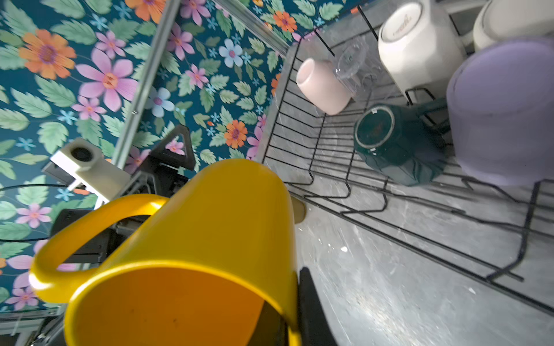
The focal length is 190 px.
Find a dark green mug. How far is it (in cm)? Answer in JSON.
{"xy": [397, 144], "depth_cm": 20.6}
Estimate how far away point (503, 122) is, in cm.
13.4
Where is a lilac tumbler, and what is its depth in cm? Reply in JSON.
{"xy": [501, 87], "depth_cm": 13.4}
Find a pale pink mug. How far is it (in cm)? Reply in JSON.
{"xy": [322, 88], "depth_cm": 38.0}
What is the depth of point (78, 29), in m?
0.496
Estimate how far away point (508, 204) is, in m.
0.221
